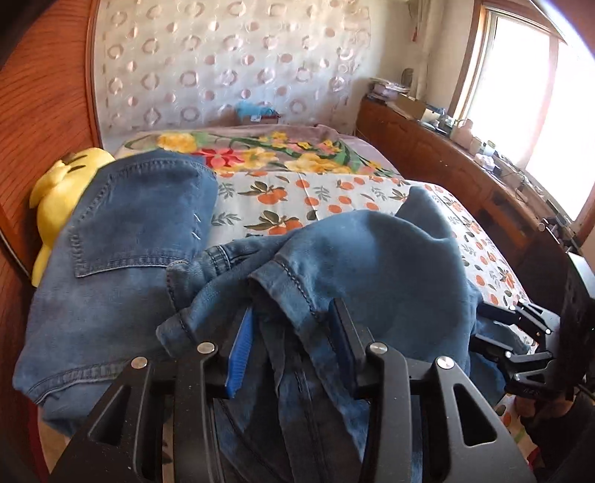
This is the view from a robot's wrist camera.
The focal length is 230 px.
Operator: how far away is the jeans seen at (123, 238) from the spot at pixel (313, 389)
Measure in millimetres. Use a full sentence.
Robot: The Euclidean distance from the spot at pixel (313, 389) to the jeans seen at (123, 238) measures 159 millimetres.
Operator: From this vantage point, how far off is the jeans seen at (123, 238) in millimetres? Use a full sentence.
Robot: The jeans seen at (123, 238) has a depth from the camera of 136 millimetres.
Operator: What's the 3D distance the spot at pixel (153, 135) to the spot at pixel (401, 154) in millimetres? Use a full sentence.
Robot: The distance from the spot at pixel (153, 135) to the spot at pixel (401, 154) is 1617 millimetres.
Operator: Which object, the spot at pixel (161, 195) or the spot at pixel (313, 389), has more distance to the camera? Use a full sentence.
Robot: Of the spot at pixel (161, 195) and the spot at pixel (313, 389), the camera is farther from the spot at pixel (161, 195).
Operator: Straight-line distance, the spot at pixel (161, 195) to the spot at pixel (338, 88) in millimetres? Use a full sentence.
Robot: The segment joining the spot at pixel (161, 195) and the spot at pixel (338, 88) has a length of 1985 millimetres.
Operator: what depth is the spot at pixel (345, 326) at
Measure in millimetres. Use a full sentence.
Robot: The depth of the spot at pixel (345, 326) is 81 millimetres.
